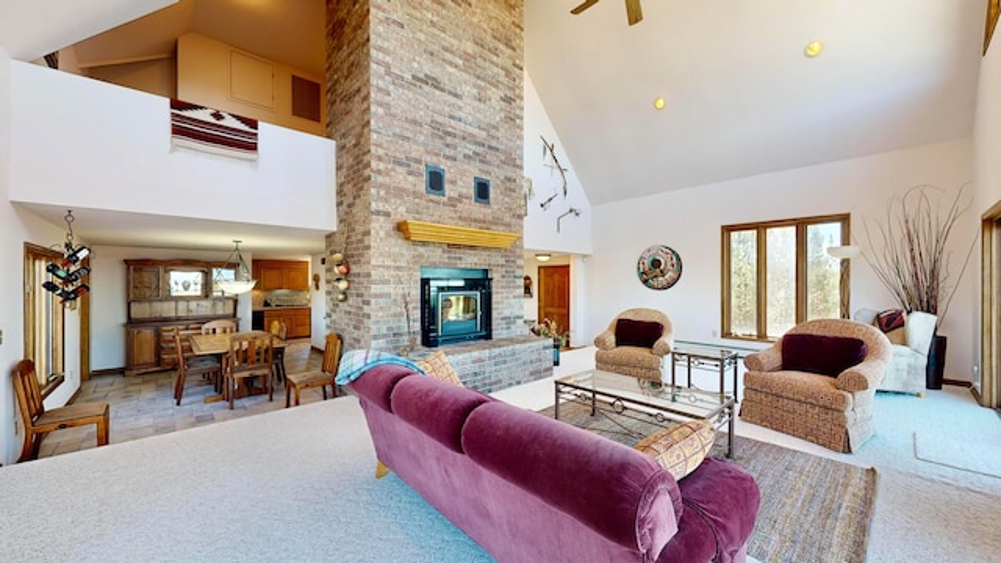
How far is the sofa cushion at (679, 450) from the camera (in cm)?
152.3
